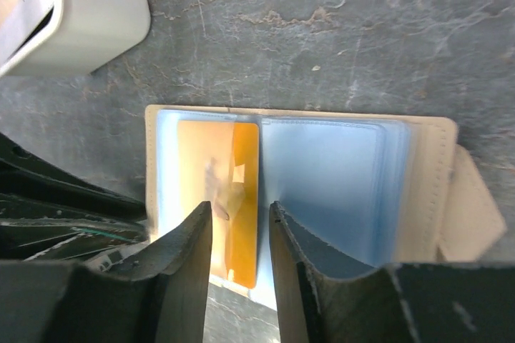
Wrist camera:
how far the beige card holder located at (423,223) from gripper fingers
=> Approximately 3.1 in.
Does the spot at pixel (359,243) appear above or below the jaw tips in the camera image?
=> The spot at pixel (359,243) appears below the jaw tips in the camera image.
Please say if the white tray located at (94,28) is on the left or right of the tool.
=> Left, I think.
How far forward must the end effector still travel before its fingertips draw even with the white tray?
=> 3.0 in or so.
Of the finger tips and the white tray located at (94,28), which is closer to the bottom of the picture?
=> The finger tips are closer to the bottom edge than the white tray located at (94,28).
